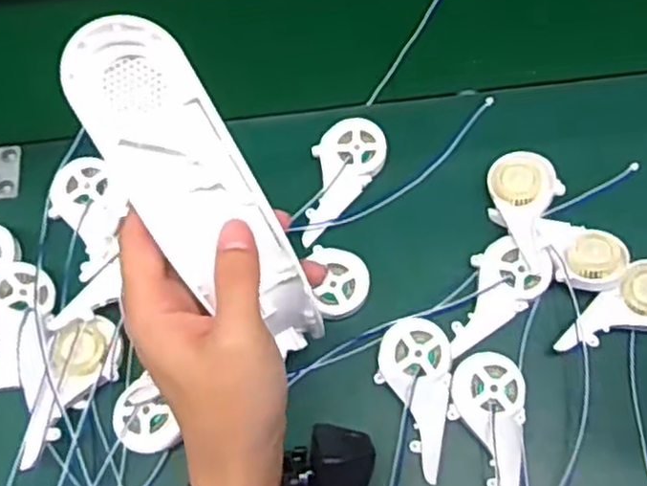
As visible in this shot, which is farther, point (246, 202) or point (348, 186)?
point (348, 186)

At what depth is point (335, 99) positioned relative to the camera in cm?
52.6

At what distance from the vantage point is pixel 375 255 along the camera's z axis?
470 mm

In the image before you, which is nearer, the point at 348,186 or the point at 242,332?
the point at 242,332

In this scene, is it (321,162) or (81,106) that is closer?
(81,106)

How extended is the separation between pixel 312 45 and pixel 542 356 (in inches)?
10.55

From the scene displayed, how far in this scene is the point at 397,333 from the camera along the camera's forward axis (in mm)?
440

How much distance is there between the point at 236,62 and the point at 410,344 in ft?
0.74

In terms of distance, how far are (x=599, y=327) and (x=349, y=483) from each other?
0.19 metres

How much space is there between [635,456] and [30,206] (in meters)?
0.43

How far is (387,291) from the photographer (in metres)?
0.46

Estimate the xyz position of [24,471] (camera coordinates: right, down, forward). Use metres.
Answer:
(-0.169, 0.130, 0.421)

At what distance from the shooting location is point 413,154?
50.0cm

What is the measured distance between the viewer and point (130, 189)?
0.33m

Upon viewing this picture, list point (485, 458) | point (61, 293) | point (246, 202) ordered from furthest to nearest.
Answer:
point (61, 293)
point (485, 458)
point (246, 202)

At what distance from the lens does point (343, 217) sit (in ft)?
1.58

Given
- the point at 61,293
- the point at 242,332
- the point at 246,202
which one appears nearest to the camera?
the point at 242,332

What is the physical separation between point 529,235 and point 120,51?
0.900ft

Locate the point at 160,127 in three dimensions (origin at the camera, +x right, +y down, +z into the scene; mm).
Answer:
(-74, -53, 331)

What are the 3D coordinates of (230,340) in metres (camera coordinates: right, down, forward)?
(-0.040, 0.042, 0.313)

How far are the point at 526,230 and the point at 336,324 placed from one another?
0.14 metres

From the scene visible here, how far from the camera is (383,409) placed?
43.3 centimetres

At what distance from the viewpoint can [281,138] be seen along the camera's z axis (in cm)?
49.2
